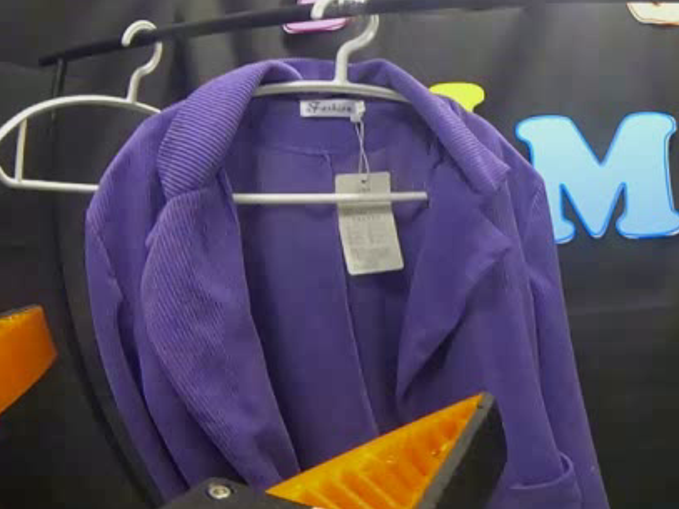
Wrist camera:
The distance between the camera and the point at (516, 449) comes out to 0.495 metres.
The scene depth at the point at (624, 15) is 0.949 metres.
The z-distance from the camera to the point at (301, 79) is 0.413 metres.
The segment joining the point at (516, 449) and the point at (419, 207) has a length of 0.287 metres.
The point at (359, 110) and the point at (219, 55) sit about 0.994 metres from each other.
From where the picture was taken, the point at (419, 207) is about 0.452 metres away.
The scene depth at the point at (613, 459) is 1.071 metres.
